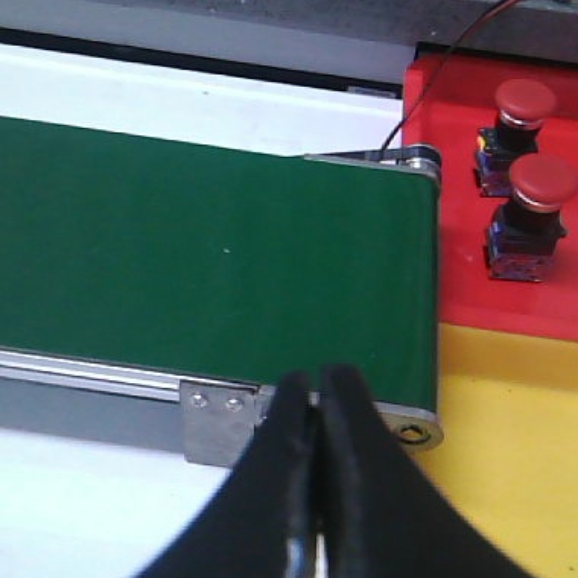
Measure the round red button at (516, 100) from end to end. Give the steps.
Physical span ≈ 3.7 cm
Edge pixels: (495, 100), (555, 100)
Span in the image = 555 − 495 = 60 px
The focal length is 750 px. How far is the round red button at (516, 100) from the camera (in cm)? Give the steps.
Depth = focal length × physical span / span in the image = 750 × 3.7 / 60 = 46.2 cm
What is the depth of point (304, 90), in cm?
58.4
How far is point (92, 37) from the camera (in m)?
0.590
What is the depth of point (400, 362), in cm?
33.2
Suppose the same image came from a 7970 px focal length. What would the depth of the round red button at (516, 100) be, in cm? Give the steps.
Depth = focal length × physical span / span in the image = 7970 × 3.7 / 60 = 491.5 cm
